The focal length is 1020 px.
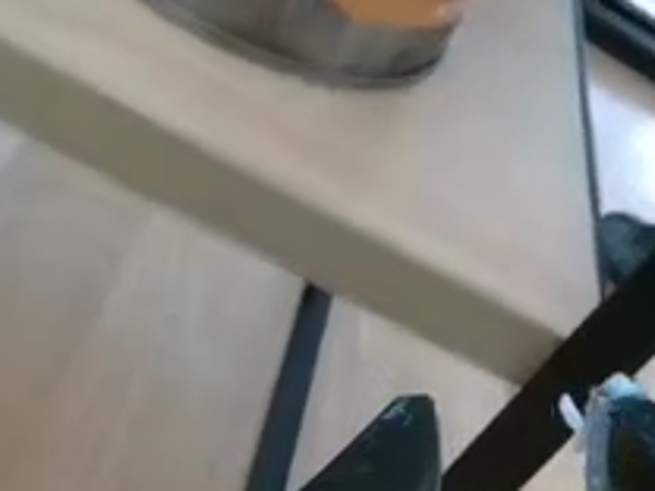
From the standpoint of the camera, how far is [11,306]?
0.947 feet

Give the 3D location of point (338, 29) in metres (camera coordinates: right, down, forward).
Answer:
(0.002, -0.031, 0.147)

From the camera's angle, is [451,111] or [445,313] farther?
[451,111]

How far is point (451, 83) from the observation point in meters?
0.174

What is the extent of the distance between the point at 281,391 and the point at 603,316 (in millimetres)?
194

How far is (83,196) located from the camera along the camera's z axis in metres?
0.333

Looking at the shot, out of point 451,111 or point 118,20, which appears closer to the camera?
point 118,20

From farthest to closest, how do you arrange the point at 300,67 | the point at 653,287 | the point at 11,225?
the point at 11,225 → the point at 300,67 → the point at 653,287

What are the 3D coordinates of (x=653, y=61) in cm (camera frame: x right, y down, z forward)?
(22.5, -12.7, 68.6)

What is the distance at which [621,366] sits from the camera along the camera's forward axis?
0.131 meters

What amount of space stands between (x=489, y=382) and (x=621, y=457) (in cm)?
27.5

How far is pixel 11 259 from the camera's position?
0.301 m

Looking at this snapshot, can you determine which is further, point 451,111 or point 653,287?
point 451,111

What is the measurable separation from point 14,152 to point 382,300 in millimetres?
227

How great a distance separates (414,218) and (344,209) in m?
0.011

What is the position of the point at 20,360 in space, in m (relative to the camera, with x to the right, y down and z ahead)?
(-0.081, 0.031, 0.277)

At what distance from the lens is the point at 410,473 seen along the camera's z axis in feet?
0.276

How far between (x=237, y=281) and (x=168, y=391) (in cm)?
5.7

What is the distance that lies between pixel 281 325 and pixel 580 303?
200 mm

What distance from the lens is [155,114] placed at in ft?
0.416

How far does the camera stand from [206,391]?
0.301 metres

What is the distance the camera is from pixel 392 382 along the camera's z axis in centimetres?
34.0

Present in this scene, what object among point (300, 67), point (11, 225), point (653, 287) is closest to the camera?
point (653, 287)
